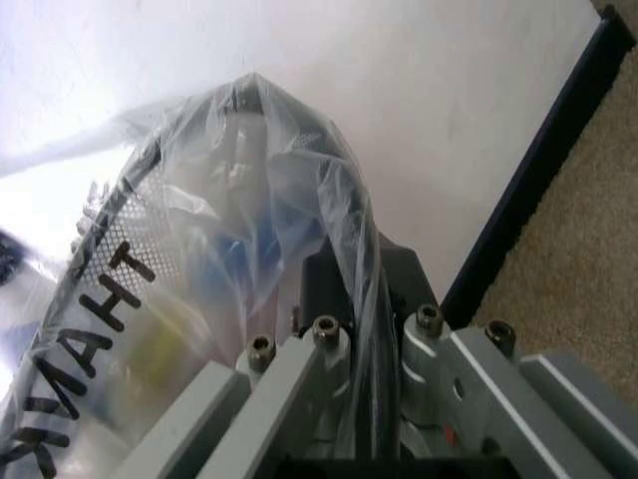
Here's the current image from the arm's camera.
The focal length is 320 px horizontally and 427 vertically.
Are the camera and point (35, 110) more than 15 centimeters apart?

yes

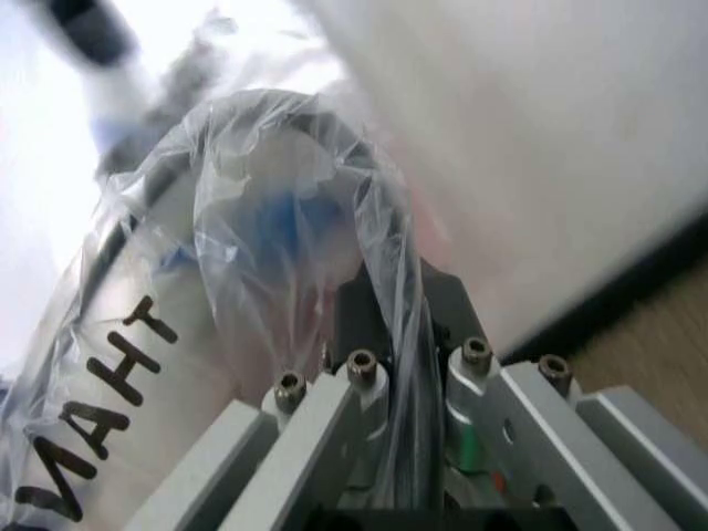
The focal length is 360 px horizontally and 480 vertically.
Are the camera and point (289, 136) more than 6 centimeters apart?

yes

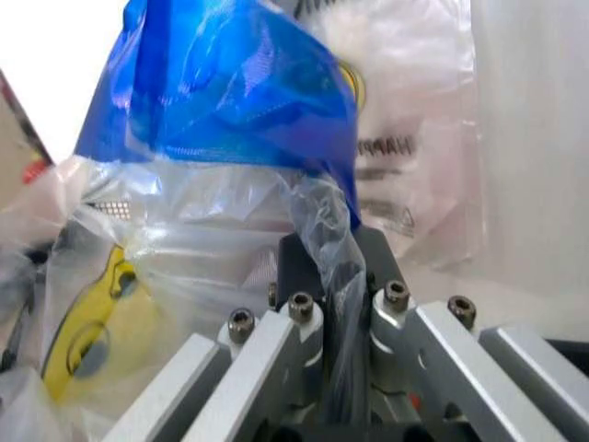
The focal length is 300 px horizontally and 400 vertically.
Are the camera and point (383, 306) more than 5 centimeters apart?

yes

